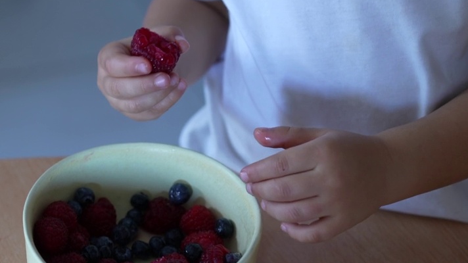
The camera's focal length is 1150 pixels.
How long is the raspberry at (155, 49) physically? (in millimeters) No need to be exact. Digits only.
28

